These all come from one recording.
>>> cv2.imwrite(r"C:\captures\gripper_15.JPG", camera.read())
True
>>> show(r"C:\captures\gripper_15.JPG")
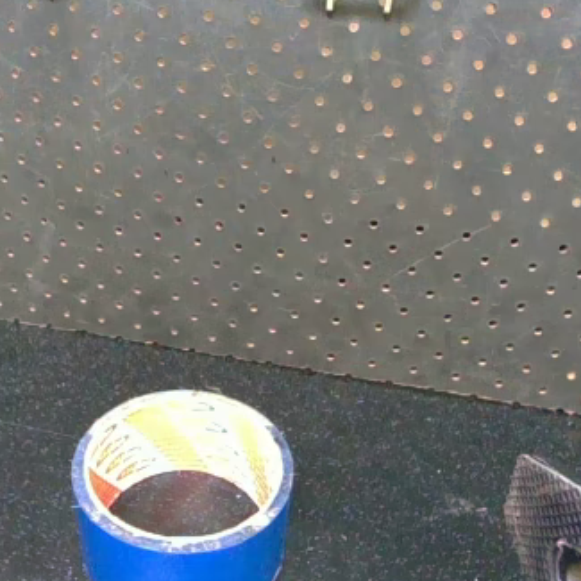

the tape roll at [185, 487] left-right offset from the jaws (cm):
left 3.1
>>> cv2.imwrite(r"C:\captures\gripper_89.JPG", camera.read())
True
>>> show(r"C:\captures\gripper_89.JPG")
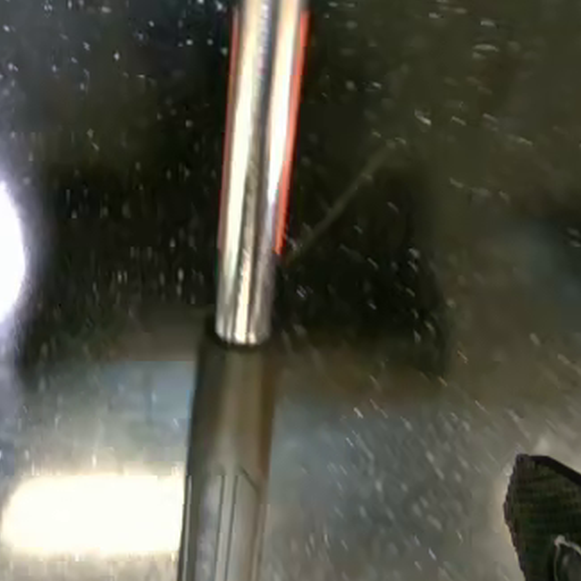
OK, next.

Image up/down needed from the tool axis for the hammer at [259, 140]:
up
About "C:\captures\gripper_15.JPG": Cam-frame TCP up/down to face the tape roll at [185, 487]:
down
